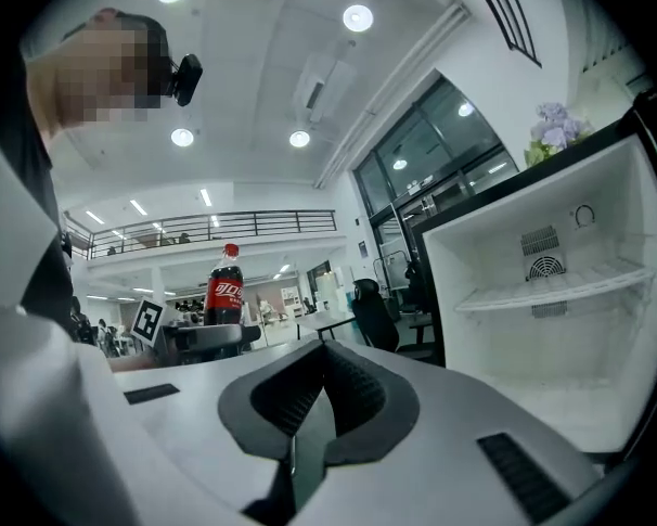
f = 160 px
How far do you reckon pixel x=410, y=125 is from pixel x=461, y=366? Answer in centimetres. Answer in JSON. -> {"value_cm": 443.8}
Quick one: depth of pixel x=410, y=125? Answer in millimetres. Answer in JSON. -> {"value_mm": 2794}
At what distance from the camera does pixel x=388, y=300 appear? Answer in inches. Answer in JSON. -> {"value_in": 151.9}
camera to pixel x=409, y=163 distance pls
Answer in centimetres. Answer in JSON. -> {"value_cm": 312.8}
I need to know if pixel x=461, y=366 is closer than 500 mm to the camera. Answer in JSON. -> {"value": true}
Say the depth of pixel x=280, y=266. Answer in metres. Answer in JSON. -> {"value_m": 4.934}
